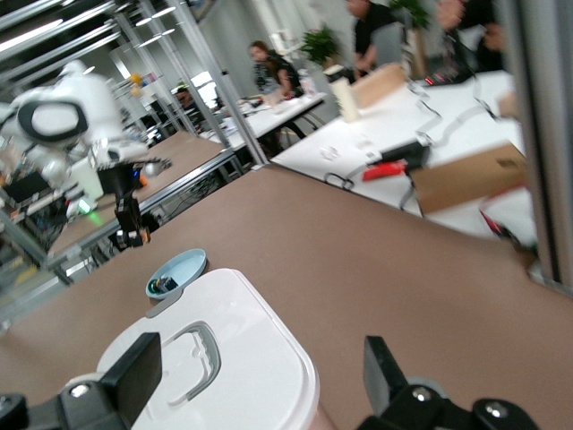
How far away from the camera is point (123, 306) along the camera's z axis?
3.207 feet

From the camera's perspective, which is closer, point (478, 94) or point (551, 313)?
point (551, 313)

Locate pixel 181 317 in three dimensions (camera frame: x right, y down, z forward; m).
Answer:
(-0.152, 0.143, 0.488)

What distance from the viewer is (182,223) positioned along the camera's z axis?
136.1cm

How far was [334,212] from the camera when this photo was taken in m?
0.88

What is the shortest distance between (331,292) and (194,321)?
0.875 feet

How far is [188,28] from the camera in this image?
128.5cm

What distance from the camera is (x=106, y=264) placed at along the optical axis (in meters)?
1.36

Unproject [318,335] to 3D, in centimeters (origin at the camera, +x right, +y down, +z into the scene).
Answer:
(4.8, 19.4, 56.4)

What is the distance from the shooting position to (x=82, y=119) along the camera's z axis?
68.2cm

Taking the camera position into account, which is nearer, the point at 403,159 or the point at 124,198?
the point at 124,198

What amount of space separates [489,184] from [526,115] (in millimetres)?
337

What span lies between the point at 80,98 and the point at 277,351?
25.37 inches

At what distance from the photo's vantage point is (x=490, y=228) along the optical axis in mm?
590

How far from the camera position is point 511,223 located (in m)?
0.57

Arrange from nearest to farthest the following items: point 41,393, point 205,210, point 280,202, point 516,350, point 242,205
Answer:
point 516,350 < point 41,393 < point 280,202 < point 242,205 < point 205,210

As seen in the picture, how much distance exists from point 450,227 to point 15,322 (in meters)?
1.51

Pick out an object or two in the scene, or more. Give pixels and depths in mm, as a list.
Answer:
- box (242, 376): 347 mm
- switch (165, 285): 900 mm
- blue plate (176, 270): 983 mm
